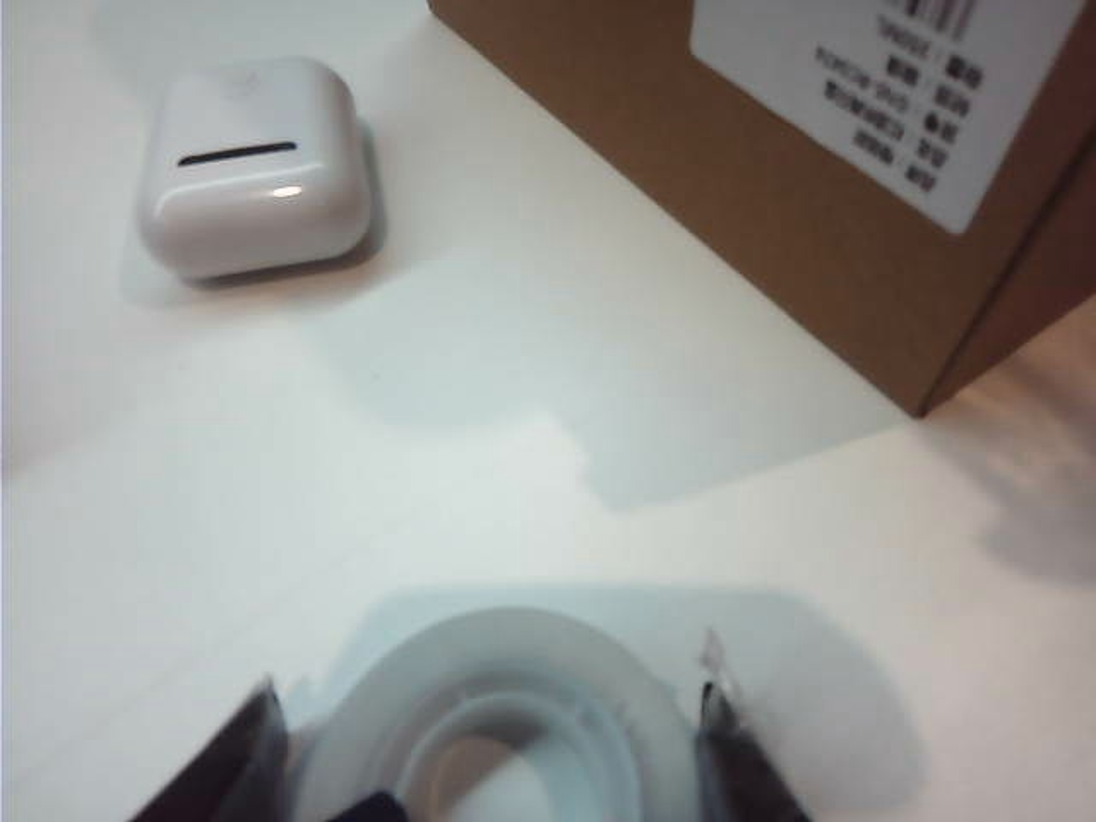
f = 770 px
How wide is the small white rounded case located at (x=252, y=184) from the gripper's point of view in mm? Approximately 40 millimetres
